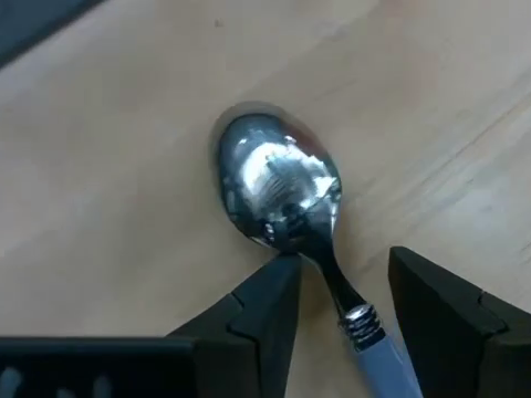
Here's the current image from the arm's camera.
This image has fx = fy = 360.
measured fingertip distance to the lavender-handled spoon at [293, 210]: 3 centimeters
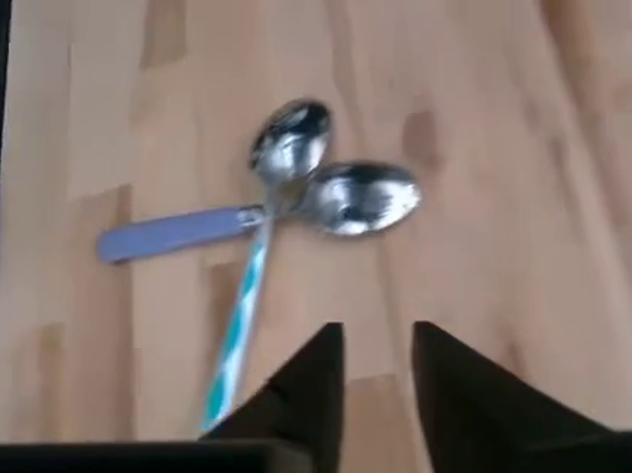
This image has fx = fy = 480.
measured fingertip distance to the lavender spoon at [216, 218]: 14 centimeters
